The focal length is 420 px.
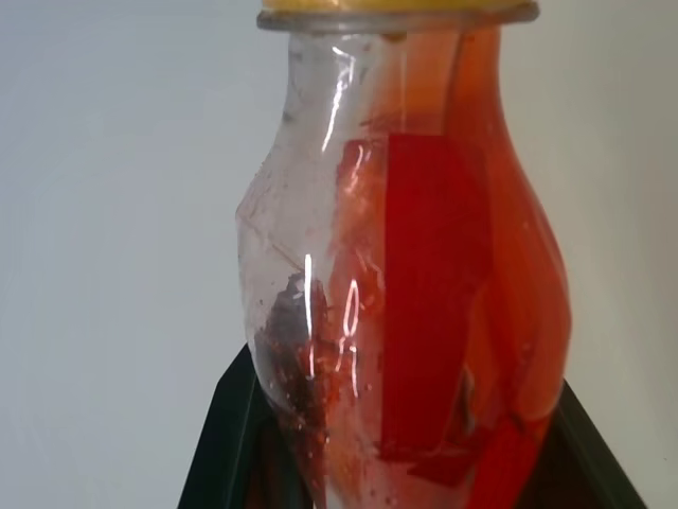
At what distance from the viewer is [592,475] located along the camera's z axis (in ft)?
0.198

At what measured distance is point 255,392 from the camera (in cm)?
6.5

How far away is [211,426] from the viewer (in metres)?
0.062

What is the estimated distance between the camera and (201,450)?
0.195ft

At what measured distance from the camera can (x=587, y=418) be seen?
71 mm

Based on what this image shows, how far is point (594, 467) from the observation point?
0.061 meters

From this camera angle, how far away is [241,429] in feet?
0.201
